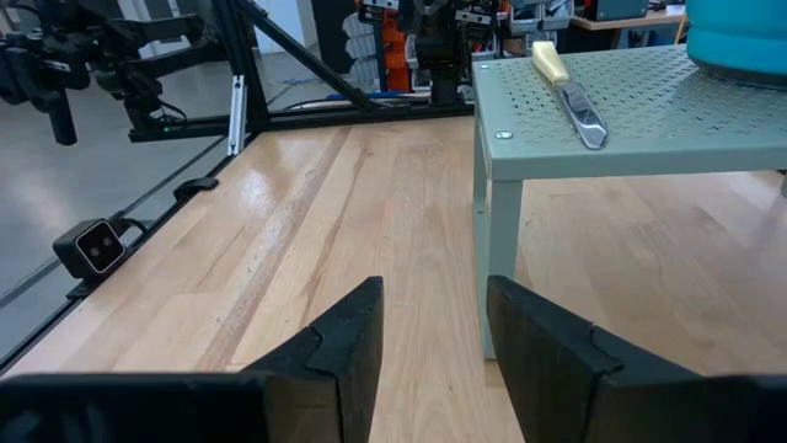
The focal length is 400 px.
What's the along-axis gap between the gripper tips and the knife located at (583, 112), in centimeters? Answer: 13.2 cm
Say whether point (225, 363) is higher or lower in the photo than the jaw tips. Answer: lower
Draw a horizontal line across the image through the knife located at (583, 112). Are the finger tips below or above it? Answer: below
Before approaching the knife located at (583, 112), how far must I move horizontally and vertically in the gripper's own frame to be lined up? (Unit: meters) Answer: right: 0.094 m, then up: 0.036 m
